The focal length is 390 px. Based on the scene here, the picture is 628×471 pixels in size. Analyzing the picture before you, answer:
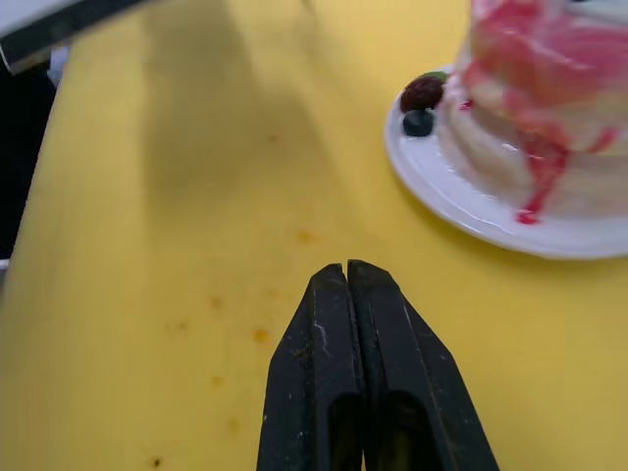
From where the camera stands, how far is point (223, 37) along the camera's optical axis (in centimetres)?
25.7

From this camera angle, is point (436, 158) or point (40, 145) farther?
point (40, 145)

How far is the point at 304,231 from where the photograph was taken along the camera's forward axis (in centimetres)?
15.5

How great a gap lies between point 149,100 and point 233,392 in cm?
17.3

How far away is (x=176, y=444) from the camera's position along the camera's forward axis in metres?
0.11

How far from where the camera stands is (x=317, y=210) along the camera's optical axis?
0.528 ft

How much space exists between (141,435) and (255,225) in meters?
0.08

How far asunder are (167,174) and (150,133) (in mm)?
35

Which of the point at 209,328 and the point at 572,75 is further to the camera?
the point at 209,328

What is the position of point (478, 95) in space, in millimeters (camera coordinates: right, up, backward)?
(56, 47, -130)

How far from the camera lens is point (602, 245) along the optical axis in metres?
0.13

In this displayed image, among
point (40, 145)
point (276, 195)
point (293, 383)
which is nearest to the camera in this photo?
point (293, 383)

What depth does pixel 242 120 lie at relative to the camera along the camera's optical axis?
200mm

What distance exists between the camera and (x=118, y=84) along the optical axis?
0.23 meters

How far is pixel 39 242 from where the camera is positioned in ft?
0.53

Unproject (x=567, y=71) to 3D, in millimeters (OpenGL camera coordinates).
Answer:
(72, 46, -107)
